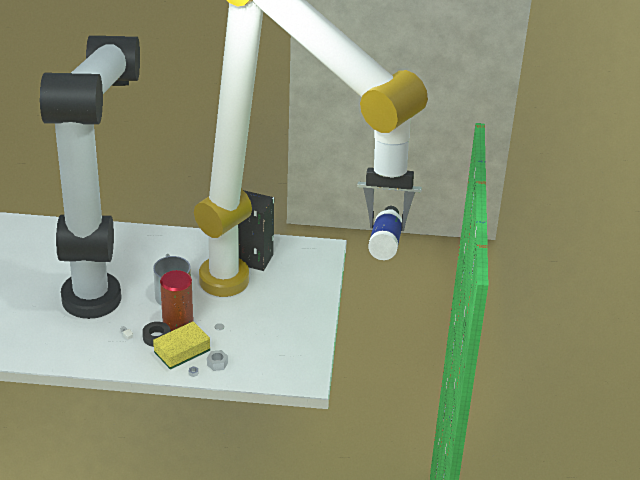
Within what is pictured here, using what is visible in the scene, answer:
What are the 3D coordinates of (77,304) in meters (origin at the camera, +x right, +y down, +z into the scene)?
(-0.518, 0.138, 2.772)

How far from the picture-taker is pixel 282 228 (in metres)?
4.33

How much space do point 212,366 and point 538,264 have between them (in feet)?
5.96

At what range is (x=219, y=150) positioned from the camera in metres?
2.63

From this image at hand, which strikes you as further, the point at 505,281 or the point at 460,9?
the point at 505,281

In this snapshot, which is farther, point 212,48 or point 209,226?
point 212,48

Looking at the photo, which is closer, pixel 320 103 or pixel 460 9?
pixel 460 9

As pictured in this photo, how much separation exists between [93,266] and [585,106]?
2.75m

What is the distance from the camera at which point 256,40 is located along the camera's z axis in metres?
2.45

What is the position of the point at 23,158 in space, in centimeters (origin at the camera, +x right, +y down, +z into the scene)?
(-104.7, -28.8, 458.7)

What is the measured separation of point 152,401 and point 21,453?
0.39m

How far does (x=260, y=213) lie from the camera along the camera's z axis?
283.2 cm

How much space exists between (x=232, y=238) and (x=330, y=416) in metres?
1.03

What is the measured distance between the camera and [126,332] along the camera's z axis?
2742 millimetres

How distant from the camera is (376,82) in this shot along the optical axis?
2.32 m

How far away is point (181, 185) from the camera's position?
449.4 cm

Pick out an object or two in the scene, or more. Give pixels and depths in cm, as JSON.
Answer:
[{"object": "can", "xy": [176, 299], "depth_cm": 270.6}, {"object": "sponge", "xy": [181, 345], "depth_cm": 268.1}]

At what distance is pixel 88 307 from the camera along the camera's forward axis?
2768mm
